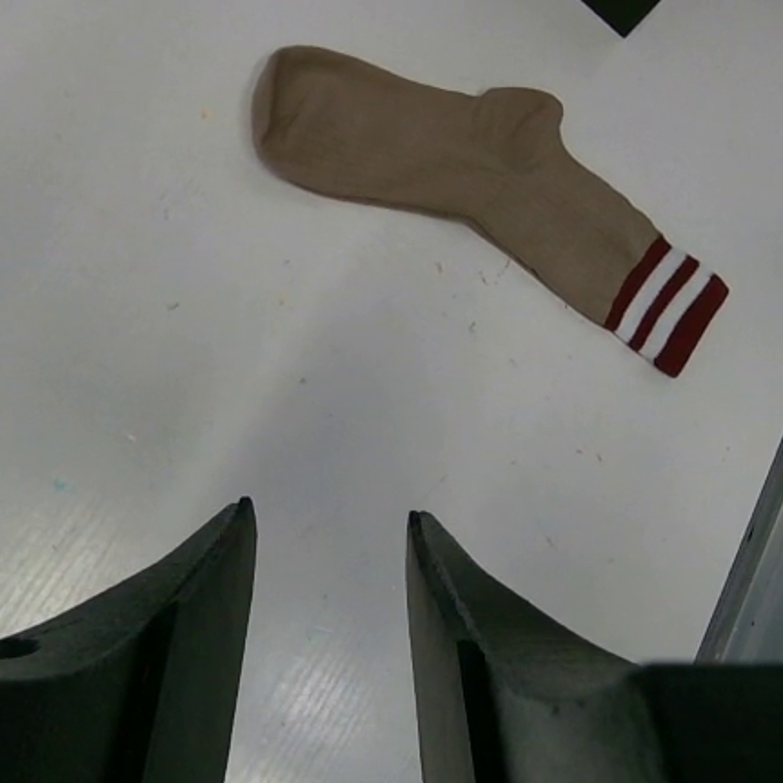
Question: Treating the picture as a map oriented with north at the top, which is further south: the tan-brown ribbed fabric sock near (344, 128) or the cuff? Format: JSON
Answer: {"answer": "the cuff"}

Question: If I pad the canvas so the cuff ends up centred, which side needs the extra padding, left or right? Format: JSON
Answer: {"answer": "right"}

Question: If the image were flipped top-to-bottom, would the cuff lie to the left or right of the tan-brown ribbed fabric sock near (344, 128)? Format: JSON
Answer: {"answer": "right"}

